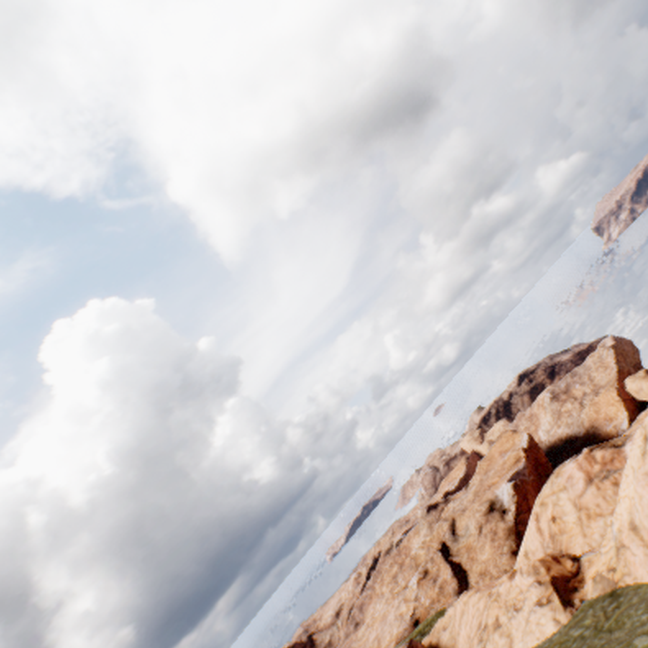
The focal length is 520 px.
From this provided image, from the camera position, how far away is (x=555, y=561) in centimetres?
2820

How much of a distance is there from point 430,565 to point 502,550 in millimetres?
11901

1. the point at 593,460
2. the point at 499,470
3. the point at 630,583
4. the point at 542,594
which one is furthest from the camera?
the point at 499,470

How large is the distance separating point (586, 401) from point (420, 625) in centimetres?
4101

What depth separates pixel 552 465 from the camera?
70.1 m

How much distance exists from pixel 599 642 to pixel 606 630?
2.63ft

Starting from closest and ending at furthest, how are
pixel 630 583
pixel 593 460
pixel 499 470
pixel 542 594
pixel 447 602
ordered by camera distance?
pixel 630 583 < pixel 542 594 < pixel 593 460 < pixel 447 602 < pixel 499 470

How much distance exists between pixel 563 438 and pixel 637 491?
54.9 m

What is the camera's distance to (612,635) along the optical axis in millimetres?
19336

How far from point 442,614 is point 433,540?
13606 mm

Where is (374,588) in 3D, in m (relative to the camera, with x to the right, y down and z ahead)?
(7.79, 37.80, 73.67)

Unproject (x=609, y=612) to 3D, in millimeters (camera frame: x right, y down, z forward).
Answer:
(12801, 12934, 21542)

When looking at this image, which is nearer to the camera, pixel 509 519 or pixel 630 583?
pixel 630 583

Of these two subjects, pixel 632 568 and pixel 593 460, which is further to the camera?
pixel 593 460

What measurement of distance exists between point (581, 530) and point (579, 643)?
12338 mm

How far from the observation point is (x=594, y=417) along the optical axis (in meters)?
66.8

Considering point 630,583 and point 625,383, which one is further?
point 625,383

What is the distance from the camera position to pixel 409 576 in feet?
211

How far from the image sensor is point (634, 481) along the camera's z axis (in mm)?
23102

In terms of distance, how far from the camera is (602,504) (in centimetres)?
3142

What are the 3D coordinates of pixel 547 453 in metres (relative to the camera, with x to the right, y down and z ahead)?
(34.28, 19.89, 75.29)

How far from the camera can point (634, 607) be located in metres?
20.3

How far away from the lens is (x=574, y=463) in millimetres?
35798
